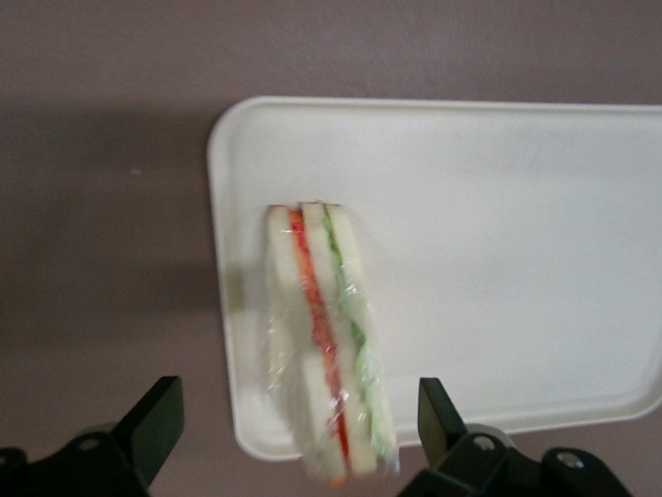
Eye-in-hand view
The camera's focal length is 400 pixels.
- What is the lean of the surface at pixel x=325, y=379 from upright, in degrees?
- 40 degrees
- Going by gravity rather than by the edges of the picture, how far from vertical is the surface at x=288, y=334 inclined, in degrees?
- 13 degrees
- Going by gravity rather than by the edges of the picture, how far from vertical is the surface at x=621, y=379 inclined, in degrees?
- 89 degrees
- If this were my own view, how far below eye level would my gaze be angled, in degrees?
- 67 degrees
